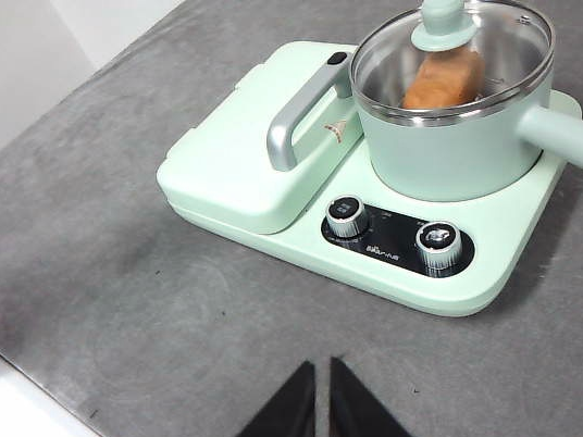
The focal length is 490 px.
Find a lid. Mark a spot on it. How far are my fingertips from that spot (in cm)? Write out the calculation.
Where the fingertips would meet: at (323, 377), depth ≈ 12.3 cm
Lid: at (512, 38), depth ≈ 39.9 cm
Ahead = object depth - fingertip depth = 39.9 - 12.3 = 27.6 cm
Right of the fingertips ≈ 15.5 cm
Down from the fingertips ≈ -20.9 cm
Total distance = sqrt(ahead^2 + right^2 + down^2) = sqrt(27.6^2 + 15.5^2 + (-20.9)^2) = 37.9 cm
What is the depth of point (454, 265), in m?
0.371
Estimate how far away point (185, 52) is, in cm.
85.1
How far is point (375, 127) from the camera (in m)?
0.394
